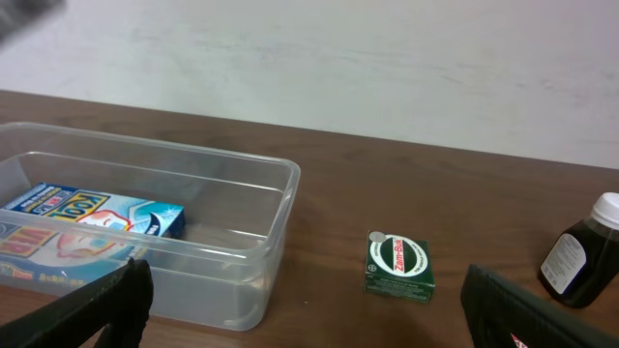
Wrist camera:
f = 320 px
### If the bottle at pixel (578,269) were slid sideways to the nearer side edge of the photo, which edge would it reach, right or left?
Right

### Which half of the picture (right or left) would you mask so that the bottle at pixel (578,269) stays visible?
Left

